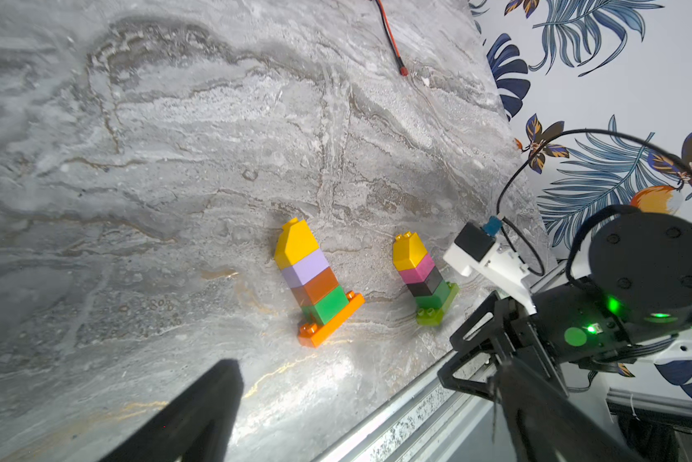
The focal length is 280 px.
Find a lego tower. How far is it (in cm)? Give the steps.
Position in the image: (328, 306)
Endpoints: (276, 247), (337, 327)
Span in pixels = √((337 − 276)² + (327 − 247)²) = 101 px
Actual span ≈ 9.0 cm
Depth = focal length × actual span / span in pixels = 280 × 9.0 / 101 = 25.0 cm
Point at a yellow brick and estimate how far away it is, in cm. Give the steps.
Position in the image: (298, 242)
Endpoints: (274, 254), (310, 230)
Span in pixels = √((310 − 274)² + (254 − 230)²) = 43 px
Actual span ≈ 3.8 cm
Depth = focal length × actual span / span in pixels = 280 × 3.8 / 43 = 24.7 cm
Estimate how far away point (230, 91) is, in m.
0.278
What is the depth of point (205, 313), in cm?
22.3
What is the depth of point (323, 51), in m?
0.364
